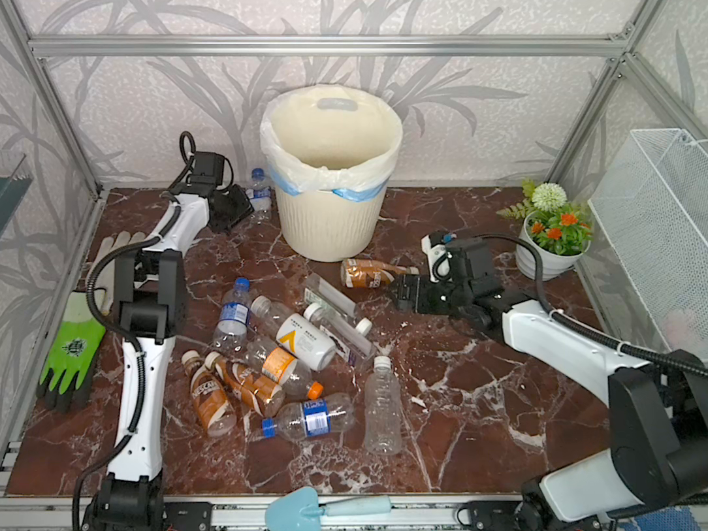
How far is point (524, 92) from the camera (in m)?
1.09
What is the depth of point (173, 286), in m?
0.68
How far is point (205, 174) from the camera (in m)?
0.93
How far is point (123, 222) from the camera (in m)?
1.17
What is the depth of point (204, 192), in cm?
86.4
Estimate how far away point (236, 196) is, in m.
1.04
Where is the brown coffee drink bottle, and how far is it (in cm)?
(355, 273), 100.2 cm
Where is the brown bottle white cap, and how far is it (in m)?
(210, 395), 0.839 m
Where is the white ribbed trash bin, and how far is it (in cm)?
(330, 165), 85.7 cm
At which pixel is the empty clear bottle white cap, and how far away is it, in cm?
(383, 381), 85.1 cm
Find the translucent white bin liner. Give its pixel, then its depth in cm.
(319, 136), 105.2 cm
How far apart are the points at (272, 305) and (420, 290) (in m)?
0.31
